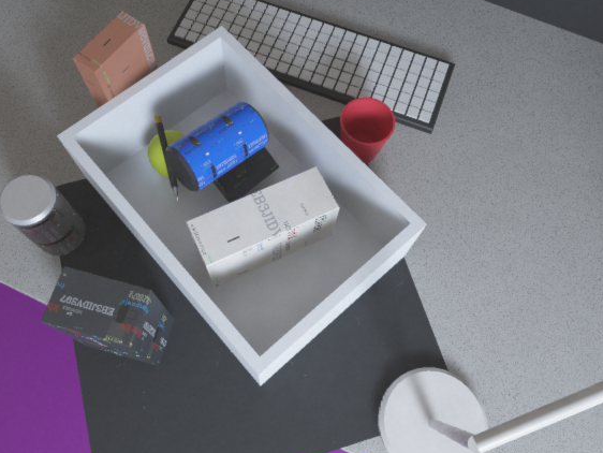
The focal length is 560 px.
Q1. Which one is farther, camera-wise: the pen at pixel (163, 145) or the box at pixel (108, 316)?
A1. The pen

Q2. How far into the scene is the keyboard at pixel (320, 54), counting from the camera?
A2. 86.8 cm

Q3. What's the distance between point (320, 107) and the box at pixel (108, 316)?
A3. 45.4 cm

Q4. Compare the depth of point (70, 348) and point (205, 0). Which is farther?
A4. Point (70, 348)

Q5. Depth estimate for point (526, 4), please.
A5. 91.8 cm

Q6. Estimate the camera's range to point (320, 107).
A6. 85.3 cm

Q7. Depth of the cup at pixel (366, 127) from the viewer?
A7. 82.1 cm

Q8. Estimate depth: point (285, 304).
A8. 73.8 cm

